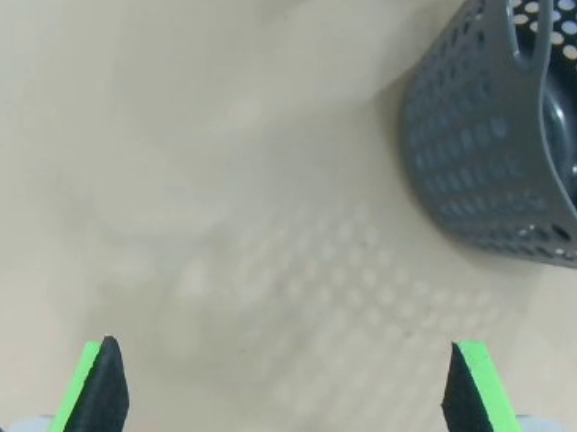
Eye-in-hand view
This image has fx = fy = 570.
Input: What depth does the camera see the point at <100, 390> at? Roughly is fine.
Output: 118 millimeters
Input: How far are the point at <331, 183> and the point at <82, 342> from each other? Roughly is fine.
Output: 224 millimeters
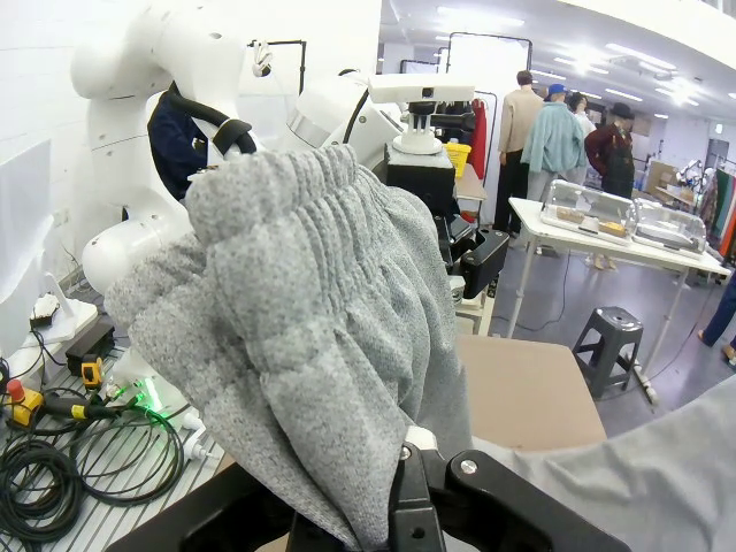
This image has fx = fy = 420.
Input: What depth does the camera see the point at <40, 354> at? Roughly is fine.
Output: 792 millimeters
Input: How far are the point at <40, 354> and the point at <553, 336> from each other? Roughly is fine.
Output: 2692 millimeters
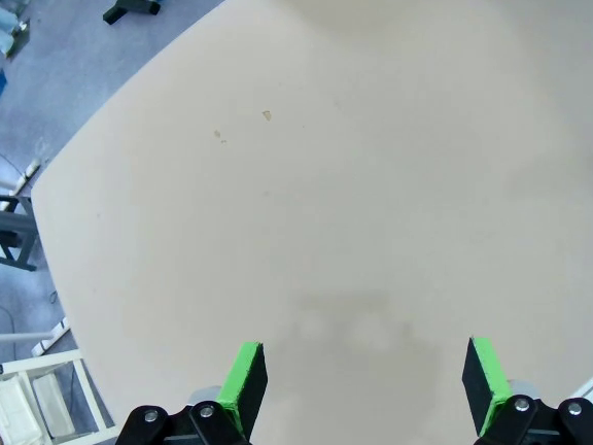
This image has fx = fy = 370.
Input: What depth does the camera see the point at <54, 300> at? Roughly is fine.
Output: 1599 millimeters
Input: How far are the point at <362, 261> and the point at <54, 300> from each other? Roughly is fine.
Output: 1861 millimeters
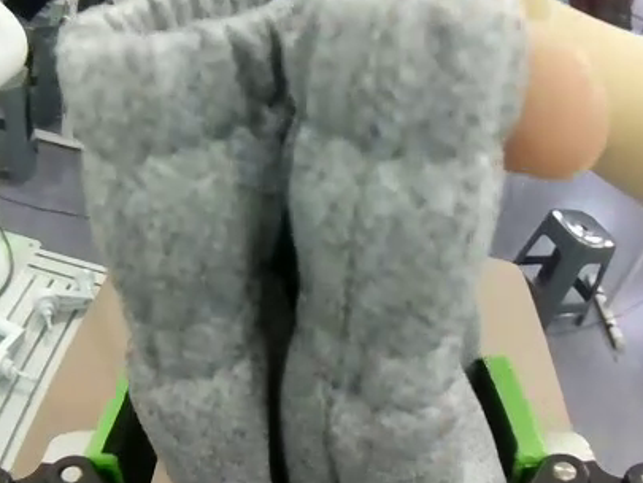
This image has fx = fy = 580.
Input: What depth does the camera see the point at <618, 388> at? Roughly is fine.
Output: 2034 millimeters
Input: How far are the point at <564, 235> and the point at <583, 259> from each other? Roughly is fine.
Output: 124 millimeters
